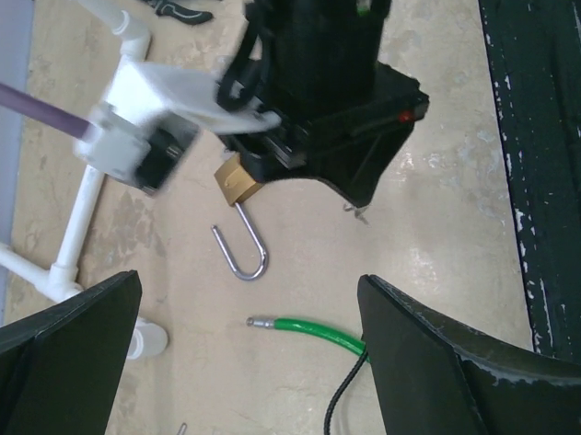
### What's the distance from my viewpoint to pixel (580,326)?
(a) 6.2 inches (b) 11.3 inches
(b) 11.3 inches

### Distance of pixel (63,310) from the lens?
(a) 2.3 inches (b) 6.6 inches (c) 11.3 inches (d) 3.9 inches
(d) 3.9 inches

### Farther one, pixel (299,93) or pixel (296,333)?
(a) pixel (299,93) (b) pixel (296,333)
(b) pixel (296,333)

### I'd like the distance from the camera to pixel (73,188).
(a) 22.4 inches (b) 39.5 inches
(a) 22.4 inches

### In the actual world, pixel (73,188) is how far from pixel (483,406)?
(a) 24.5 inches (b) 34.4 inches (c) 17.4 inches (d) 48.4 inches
(a) 24.5 inches

